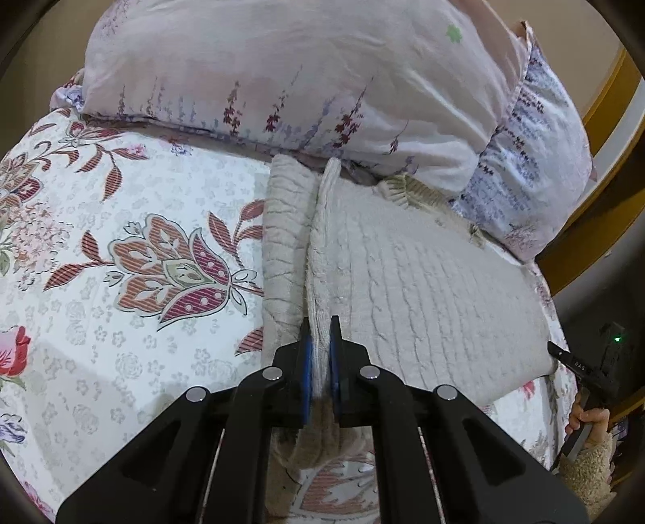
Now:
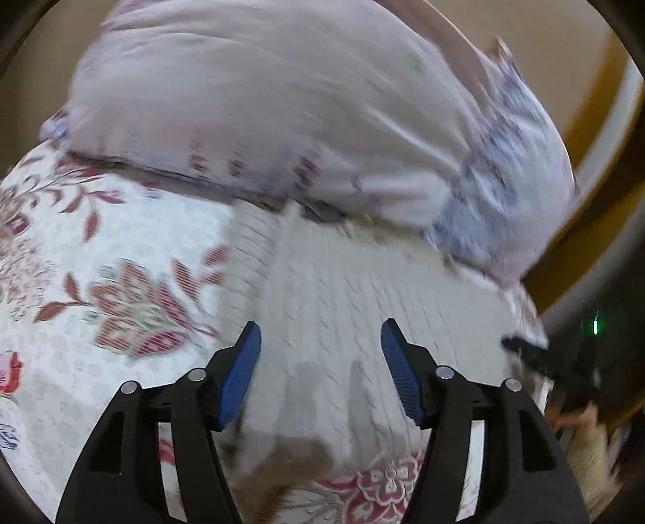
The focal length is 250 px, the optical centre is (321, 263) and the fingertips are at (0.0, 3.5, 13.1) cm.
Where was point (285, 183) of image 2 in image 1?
[322, 140]
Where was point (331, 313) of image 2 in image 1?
[380, 271]
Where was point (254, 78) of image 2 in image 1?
[297, 33]
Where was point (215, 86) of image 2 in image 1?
[254, 39]
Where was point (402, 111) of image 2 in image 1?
[440, 77]
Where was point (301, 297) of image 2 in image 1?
[349, 253]
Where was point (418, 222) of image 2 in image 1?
[450, 189]
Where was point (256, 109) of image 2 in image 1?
[297, 63]
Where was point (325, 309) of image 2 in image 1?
[374, 267]
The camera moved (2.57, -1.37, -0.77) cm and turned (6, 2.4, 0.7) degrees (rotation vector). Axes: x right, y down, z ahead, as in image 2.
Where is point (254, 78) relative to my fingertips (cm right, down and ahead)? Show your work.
Match in image 1: (297, 33)
Lens distortion: too large to triangulate
Depth: about 14.9 cm
Right of the camera: about -5.1 cm
Down from the camera: about -14.3 cm
Offset = (right, down, depth) - fingertips = (-5.1, -14.3, 14.9) - (0.0, 3.5, 13.1) = (-5.1, -17.8, 1.8) cm
Would closing now pinch that exact spot? no
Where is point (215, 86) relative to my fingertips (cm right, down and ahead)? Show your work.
Match in image 1: (254, 39)
Lens distortion: too large to triangulate
Depth: about 14.5 cm
Right of the camera: about -8.2 cm
Down from the camera: about -13.8 cm
Offset = (right, down, depth) - fingertips = (-8.2, -13.8, 14.5) - (0.0, 3.5, 13.1) = (-8.2, -17.3, 1.4) cm
Would closing now pinch that exact spot? no
